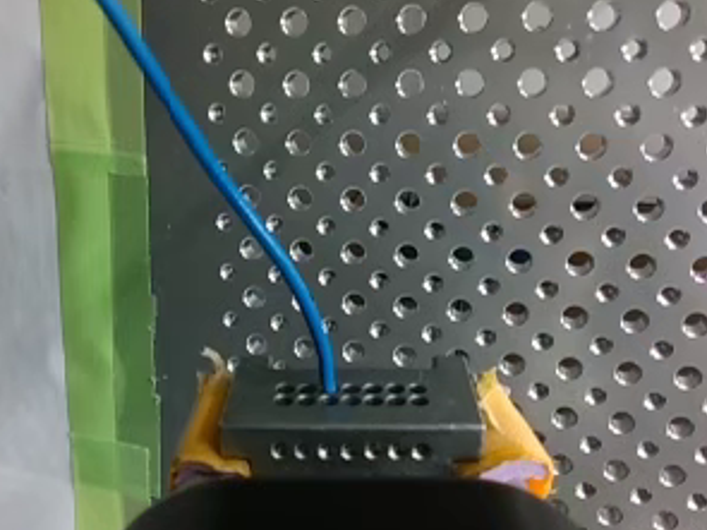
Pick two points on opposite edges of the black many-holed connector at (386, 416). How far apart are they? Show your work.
Physical size ≈ 4.0 cm
Edges: (226, 415), (480, 418)
Size in pixels = √((480 − 226)² + (418 − 415)²) = 254 px
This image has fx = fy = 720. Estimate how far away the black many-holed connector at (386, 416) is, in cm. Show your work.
Depth = focal length × physical size / size in pixels = 720 × 4.0 / 254 = 11.3 cm
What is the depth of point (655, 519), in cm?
27.9
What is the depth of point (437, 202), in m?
0.256
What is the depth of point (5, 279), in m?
0.311
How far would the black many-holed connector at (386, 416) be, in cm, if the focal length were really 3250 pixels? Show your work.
Depth = focal length × physical size / size in pixels = 3250 × 4.0 / 254 = 51.2 cm
